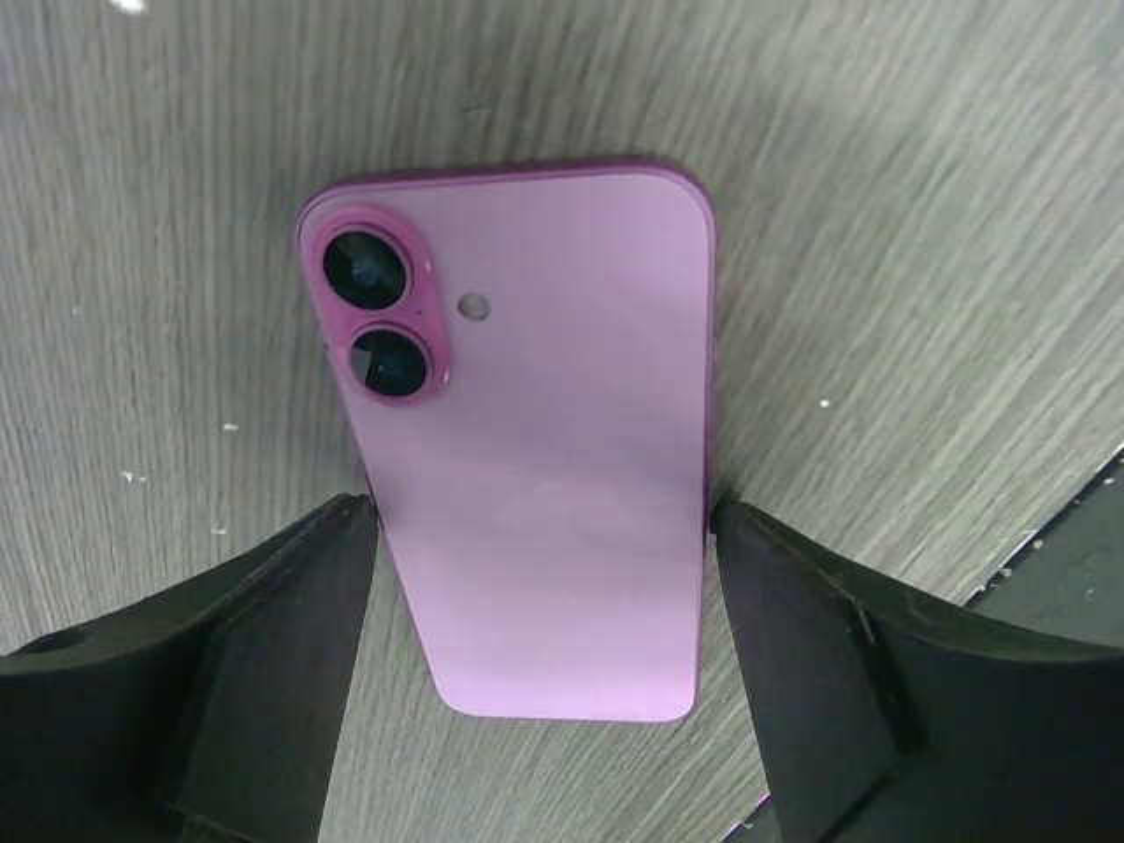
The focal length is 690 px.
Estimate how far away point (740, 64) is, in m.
0.10
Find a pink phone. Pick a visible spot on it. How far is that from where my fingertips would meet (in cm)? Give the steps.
Where the fingertips would meet: at (548, 510), depth: about 14.9 cm
Pink phone: at (517, 320), depth: about 11.8 cm
Forward = object depth - fingertip depth = 11.8 - 14.9 = -3.1 cm
Right of the fingertips: about -0.5 cm
Down from the fingertips: about -3.6 cm
Distance = sqrt(forward^2 + right^2 + down^2) = sqrt((-3.1)^2 + (-0.5)^2 + (-3.6)^2) = 4.8 cm
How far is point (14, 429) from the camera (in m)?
0.16
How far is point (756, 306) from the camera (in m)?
0.12
